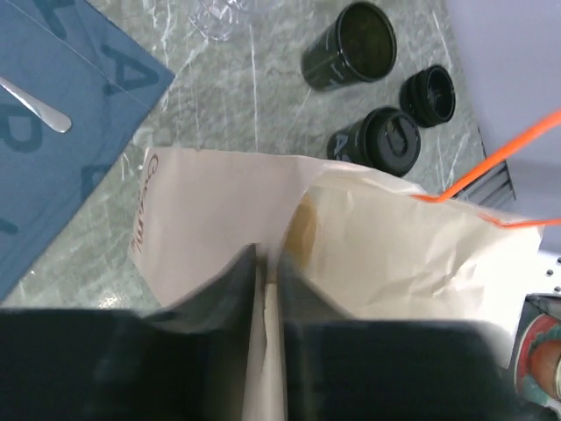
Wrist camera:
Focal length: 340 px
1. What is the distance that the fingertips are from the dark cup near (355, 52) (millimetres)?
379
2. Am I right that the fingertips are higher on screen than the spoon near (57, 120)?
no
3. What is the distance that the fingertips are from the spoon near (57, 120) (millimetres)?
292
